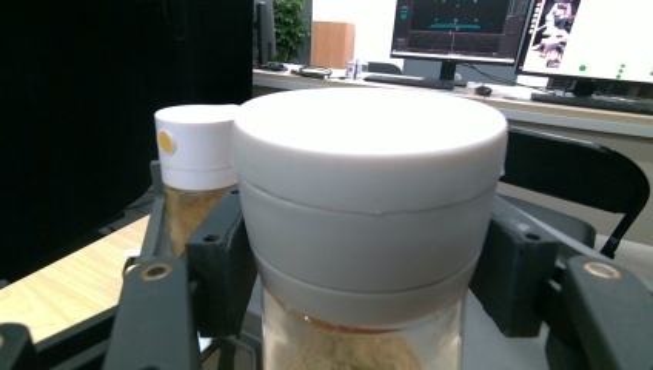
nearer to lens (pixel [313, 43] / pixel [182, 84]) ... pixel [182, 84]
nearer to lens (pixel [30, 119] / pixel [277, 224]) ... pixel [277, 224]
nearer to lens (pixel [79, 207] / pixel [359, 326]) ... pixel [359, 326]
sensor-to-pixel [245, 33] distance ... 1.44 meters
spatial distance pixel [30, 119] to pixel [359, 326] ... 1.49 meters
